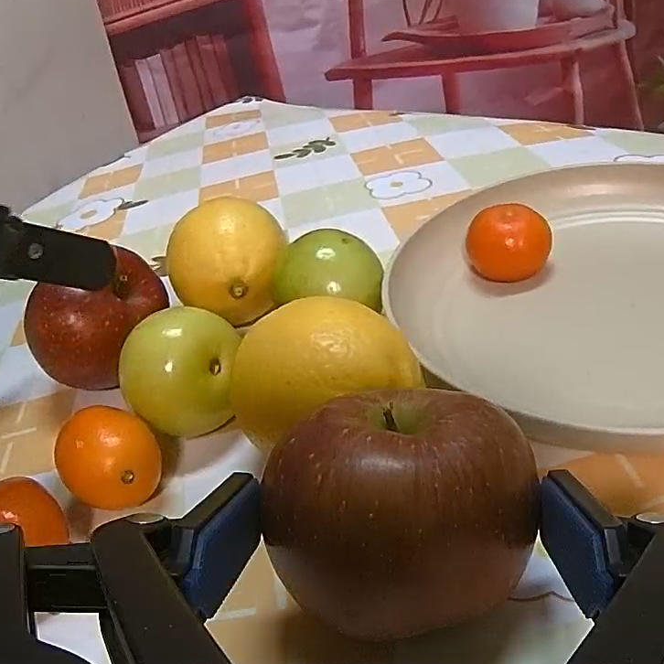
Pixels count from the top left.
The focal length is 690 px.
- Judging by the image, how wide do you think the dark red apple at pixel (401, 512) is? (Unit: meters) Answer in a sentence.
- A gripper closing on the dark red apple at pixel (401, 512) needs an opening of about 0.054 meters.
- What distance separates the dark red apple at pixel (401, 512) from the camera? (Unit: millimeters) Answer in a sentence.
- The z-distance from the camera to the dark red apple at pixel (401, 512) is 119 millimeters.
